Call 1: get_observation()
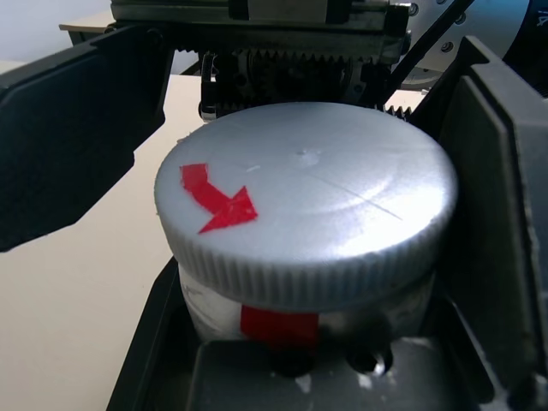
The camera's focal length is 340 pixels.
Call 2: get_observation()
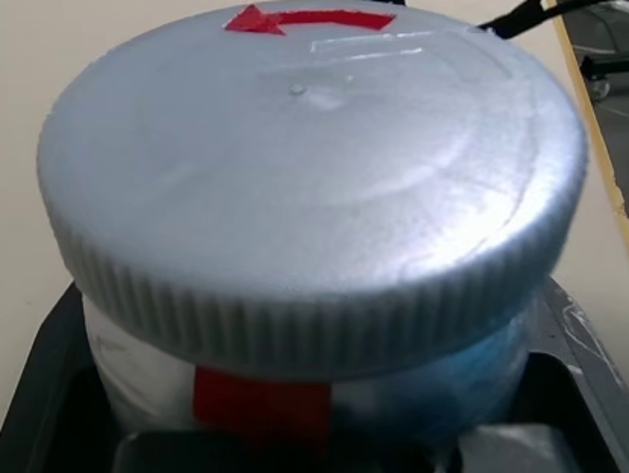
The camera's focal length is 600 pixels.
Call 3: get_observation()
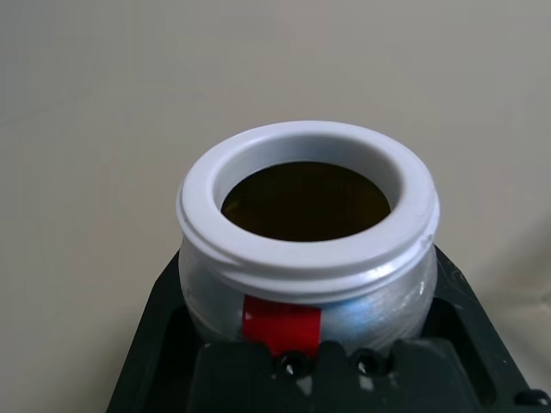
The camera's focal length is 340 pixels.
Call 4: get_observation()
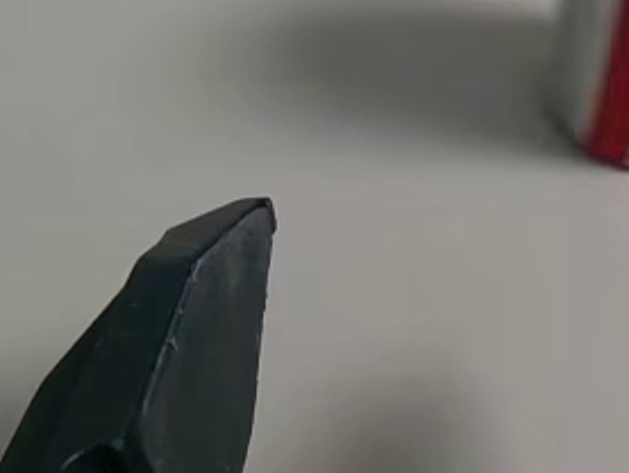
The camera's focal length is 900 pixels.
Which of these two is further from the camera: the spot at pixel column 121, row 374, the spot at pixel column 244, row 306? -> the spot at pixel column 244, row 306
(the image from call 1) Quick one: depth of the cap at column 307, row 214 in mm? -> 60mm
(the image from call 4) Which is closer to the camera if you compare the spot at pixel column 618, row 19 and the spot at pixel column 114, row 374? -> the spot at pixel column 114, row 374
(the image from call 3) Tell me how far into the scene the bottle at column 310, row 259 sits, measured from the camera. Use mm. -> 64mm
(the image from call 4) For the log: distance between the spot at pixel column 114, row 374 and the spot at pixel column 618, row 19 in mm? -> 125mm
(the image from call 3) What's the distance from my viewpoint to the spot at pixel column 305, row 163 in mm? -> 100mm
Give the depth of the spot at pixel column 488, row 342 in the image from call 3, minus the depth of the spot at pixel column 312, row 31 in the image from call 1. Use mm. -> -30mm
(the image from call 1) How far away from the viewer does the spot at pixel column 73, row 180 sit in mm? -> 85mm
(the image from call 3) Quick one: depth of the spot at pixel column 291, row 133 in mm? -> 96mm
